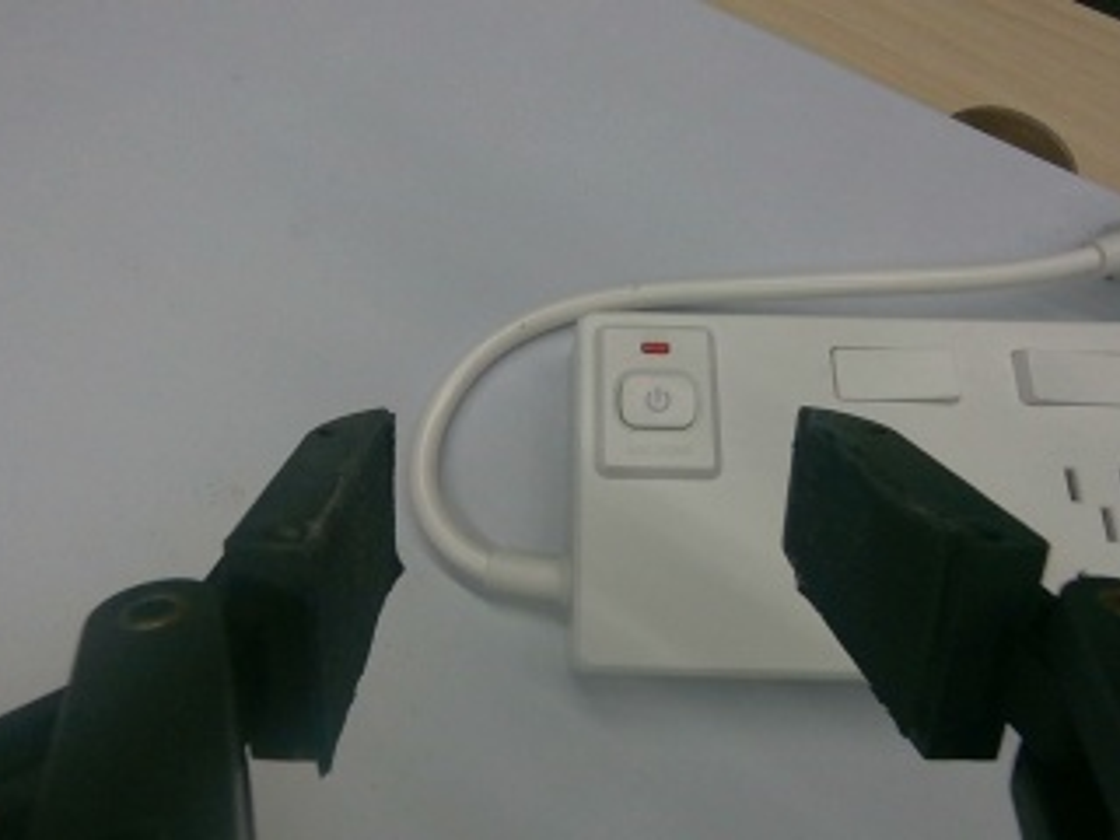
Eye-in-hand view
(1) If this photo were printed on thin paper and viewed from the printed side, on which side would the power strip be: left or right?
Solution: Right.
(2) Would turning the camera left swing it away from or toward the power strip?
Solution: Away from.
